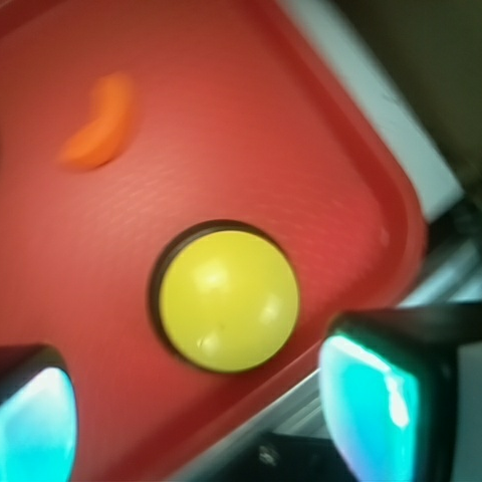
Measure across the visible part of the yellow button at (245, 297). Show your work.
Physical size ~ 7.8 cm
Edges: (150, 297), (299, 297)
Size in the image = 299 - 150 = 149 px
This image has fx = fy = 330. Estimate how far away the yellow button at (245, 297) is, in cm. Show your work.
Depth = focal length * physical size / size in the image = 330 * 7.8 / 149 = 17.3 cm
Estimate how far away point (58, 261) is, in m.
0.198
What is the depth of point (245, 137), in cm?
21.2
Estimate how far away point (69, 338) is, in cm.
19.2
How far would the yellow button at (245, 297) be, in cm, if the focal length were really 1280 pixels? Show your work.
Depth = focal length * physical size / size in the image = 1280 * 7.8 / 149 = 67.0 cm
